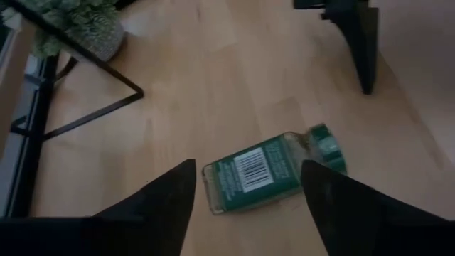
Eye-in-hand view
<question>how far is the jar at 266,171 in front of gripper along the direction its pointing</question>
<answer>Around 2.0 inches to go.</answer>
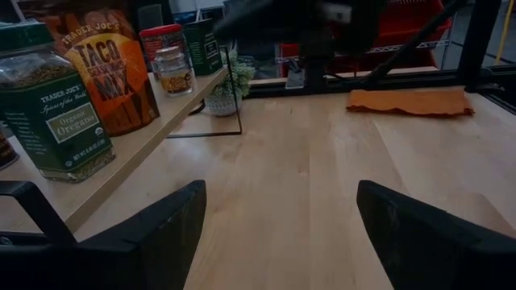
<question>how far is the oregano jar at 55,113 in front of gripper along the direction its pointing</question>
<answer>Around 2.9 inches to go.</answer>
